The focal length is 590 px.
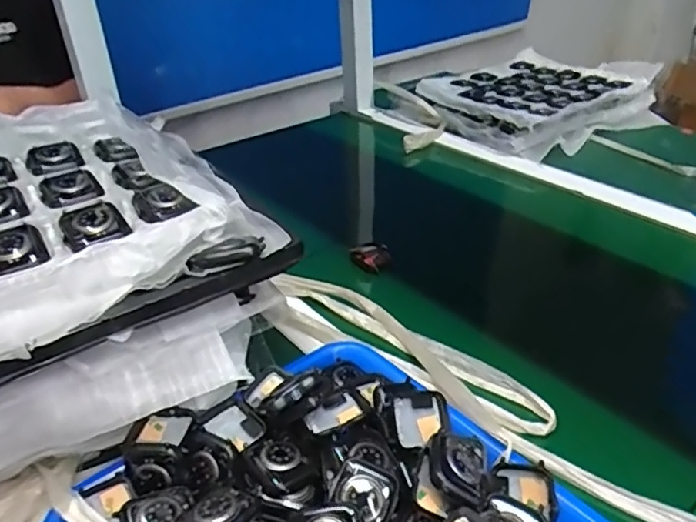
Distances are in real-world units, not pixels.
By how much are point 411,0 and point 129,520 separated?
1549mm

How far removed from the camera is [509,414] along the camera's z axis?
425 millimetres

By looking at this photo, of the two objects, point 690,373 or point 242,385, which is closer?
point 242,385

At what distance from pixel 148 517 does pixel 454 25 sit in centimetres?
174.8

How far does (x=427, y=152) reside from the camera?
2.931 feet

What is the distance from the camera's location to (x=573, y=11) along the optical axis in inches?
80.94

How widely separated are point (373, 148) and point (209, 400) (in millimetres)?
720

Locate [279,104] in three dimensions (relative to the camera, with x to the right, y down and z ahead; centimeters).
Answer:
(-18.8, -43.1, 161.1)

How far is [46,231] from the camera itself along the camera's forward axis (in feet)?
1.218

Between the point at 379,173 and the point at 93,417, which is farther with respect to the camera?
the point at 379,173

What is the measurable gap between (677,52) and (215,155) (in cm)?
235.2

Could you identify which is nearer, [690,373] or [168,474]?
[168,474]

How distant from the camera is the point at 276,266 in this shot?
0.415 metres

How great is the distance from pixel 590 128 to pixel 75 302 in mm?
785

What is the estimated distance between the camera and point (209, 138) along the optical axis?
1.517 meters

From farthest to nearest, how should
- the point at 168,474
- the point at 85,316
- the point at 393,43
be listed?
the point at 393,43 → the point at 168,474 → the point at 85,316

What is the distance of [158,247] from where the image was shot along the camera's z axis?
36.3 cm

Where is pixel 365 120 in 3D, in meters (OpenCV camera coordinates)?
(0.030, -0.243, 1.013)

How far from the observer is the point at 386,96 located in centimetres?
101.2

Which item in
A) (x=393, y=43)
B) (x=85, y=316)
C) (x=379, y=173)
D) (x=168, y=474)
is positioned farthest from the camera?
(x=393, y=43)

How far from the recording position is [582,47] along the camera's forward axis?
2.149m

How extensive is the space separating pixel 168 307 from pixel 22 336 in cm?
8.3

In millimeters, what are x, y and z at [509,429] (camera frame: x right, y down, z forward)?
(114, 120, 414)
